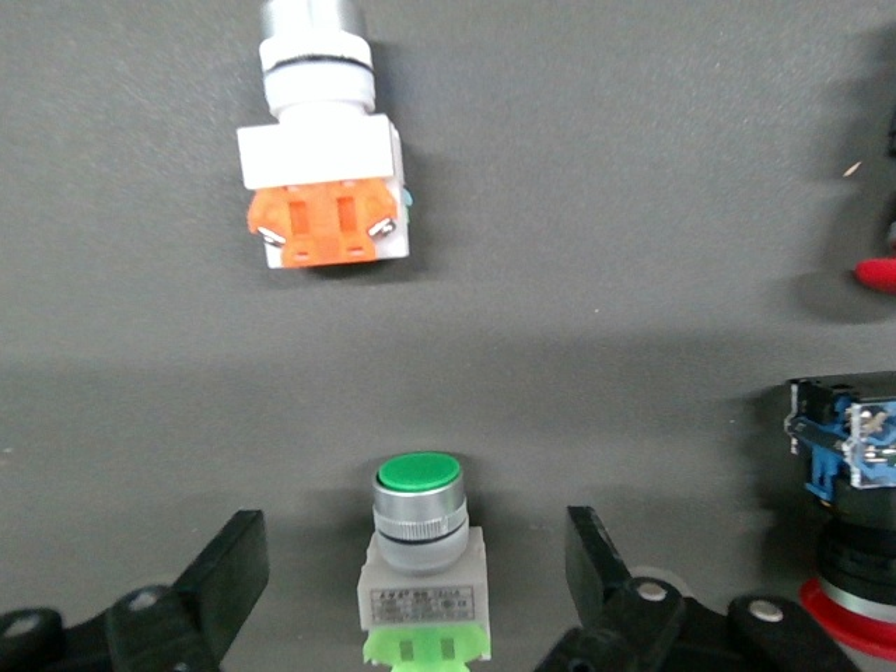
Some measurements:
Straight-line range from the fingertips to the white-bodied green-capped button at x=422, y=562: 11 millimeters.
